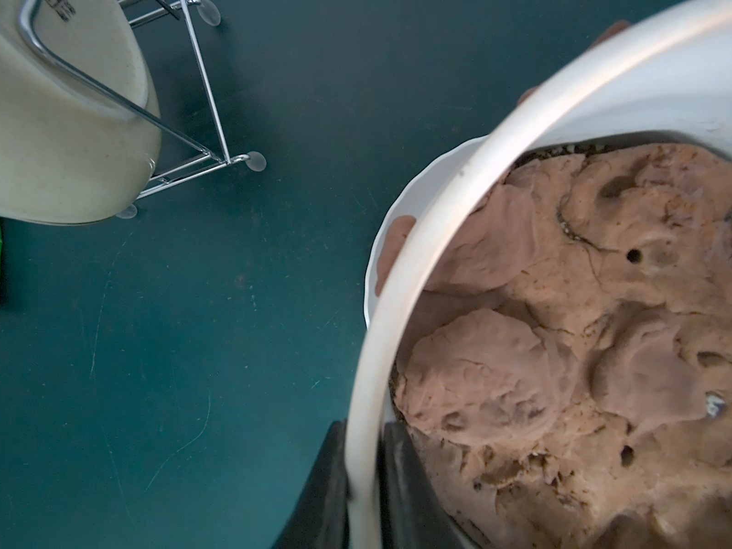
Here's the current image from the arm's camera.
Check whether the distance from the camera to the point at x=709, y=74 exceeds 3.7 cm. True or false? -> True
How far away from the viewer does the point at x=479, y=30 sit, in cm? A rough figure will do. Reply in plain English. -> From where the picture was taken, the point at x=479, y=30 is about 22 cm away.
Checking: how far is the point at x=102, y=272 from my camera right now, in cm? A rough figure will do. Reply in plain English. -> The distance from the camera to the point at x=102, y=272 is 27 cm.
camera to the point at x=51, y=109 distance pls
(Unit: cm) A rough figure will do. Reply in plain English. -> The estimated depth of the point at x=51, y=109 from the camera is 13 cm.
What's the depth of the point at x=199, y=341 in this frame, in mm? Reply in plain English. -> The range from the camera to the point at x=199, y=341 is 261 mm.
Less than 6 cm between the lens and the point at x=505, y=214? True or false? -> False
